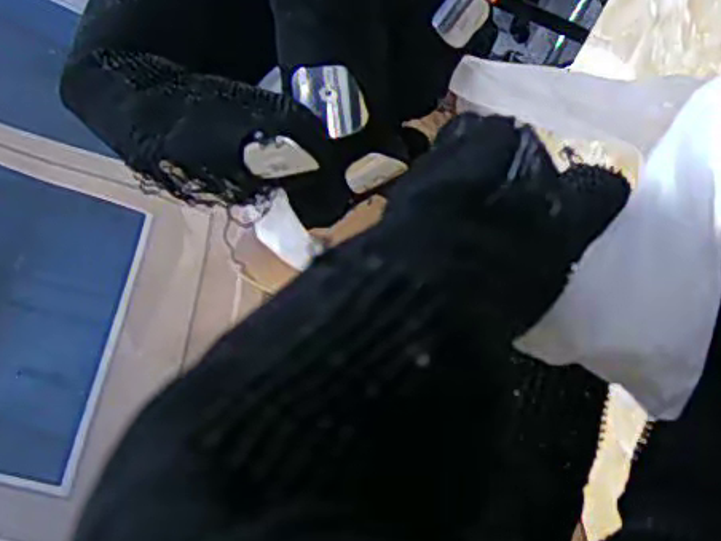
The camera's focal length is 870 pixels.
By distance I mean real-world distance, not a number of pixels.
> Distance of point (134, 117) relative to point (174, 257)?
18.0 in.
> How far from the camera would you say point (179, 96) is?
7.1 in.
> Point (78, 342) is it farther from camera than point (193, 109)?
Yes.
